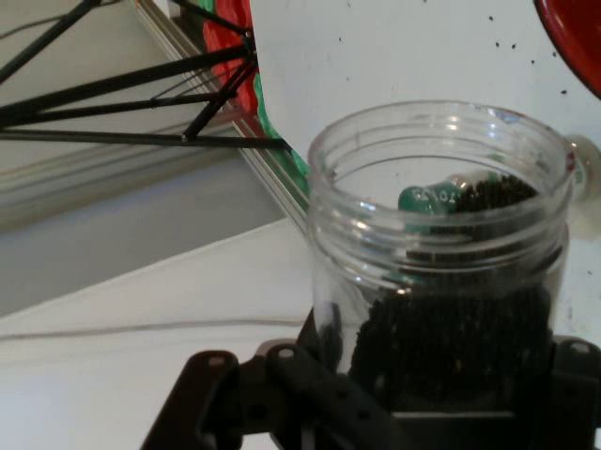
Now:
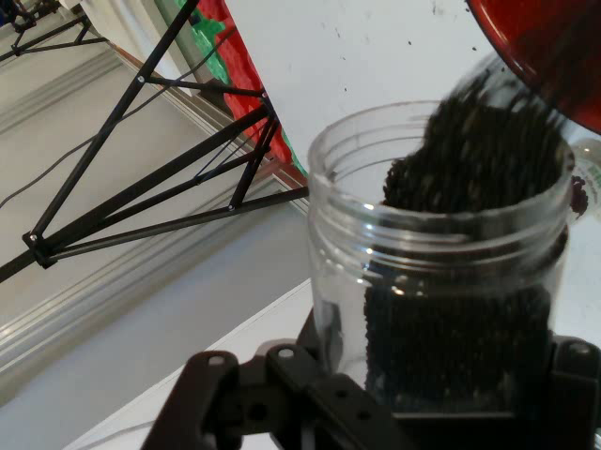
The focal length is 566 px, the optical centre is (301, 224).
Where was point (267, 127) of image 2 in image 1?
[240, 69]
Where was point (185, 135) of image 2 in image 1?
[150, 58]
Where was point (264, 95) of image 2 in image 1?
[248, 34]
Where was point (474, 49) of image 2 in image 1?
[490, 20]
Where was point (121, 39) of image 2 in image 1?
out of view
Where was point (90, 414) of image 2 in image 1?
out of view
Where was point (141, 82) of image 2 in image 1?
out of view
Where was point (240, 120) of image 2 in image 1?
[212, 54]
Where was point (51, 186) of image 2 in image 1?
out of view
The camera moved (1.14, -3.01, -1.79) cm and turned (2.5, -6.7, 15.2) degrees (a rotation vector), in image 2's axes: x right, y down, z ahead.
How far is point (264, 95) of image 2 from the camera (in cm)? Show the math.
Match in image 1: (248, 34)
Lens distortion: small
Corrected for the turn = (248, 34) rotated by (-2.5, 6.7, -15.2) degrees = (270, 74)
Shift in y = 74 − 95 = -21 px
Pixels from centre = 74 − 224 = -150 px
Depth = (focal length × move down − pixels from centre × move ahead) / shift = (566 × (-3.01) − (-150) × (-1.79)) / (-21) = (-1703.66 − 268.5) / (-21) = -1972.16 / (-21) = 93.9 cm
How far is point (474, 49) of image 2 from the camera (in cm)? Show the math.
Match in image 1: (490, 20)
Lens distortion: small
Corrected for the turn = (490, 20) rotated by (-2.5, 6.7, -15.2) degrees = (502, -12)
Shift in y = -12 − 49 = -61 px
Pixels from centre = -12 − 224 = -236 px
Depth = (focal length × move down − pixels from centre × move ahead) / shift = (566 × (-3.01) − (-236) × (-1.79)) / (-61) = (-1703.66 − 422.44) / (-61) = -2126.1 / (-61) = 34.9 cm
